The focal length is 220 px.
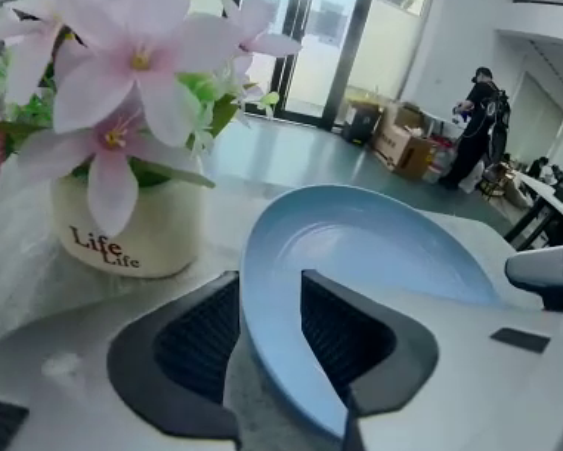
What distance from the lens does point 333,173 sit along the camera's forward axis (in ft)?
6.49

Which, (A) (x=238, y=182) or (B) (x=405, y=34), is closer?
(A) (x=238, y=182)

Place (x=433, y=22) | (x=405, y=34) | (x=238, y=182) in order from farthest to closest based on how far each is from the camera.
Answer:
(x=405, y=34), (x=433, y=22), (x=238, y=182)

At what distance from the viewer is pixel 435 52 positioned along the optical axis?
1990 mm

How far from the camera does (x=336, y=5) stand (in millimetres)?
1761

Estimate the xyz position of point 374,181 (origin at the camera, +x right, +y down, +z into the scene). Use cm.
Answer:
(91.8, -40.4, 209.0)

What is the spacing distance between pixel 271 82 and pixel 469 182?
2981 mm

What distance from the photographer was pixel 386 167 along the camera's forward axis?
2418 mm

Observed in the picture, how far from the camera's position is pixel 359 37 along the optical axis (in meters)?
2.03

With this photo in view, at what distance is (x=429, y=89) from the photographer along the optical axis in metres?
2.33

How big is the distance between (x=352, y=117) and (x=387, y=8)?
1.57 meters

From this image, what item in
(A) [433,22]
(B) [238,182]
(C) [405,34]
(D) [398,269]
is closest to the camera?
(D) [398,269]

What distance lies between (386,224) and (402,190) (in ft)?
7.46

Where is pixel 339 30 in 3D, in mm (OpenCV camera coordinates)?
(745, -2276, 1974)

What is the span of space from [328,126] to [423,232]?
2.99 meters

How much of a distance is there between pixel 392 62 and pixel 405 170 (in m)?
1.53

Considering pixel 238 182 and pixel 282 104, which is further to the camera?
pixel 282 104

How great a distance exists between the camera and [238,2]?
64.74 inches

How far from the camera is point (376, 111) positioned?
8.061ft

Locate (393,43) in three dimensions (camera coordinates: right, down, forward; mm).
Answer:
(1558, -2288, 2140)

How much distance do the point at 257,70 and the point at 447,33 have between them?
257.4 cm

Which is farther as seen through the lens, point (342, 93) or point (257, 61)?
point (342, 93)

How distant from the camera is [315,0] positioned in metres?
1.71
